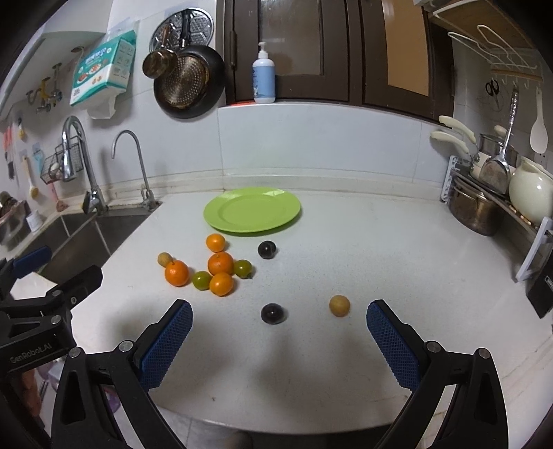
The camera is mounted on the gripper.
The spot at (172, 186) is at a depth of 24 in.
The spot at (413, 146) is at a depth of 19 in.
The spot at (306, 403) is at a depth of 6 in.
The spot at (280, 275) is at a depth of 13 in.
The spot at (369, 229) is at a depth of 17 in.
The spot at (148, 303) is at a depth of 10 in.
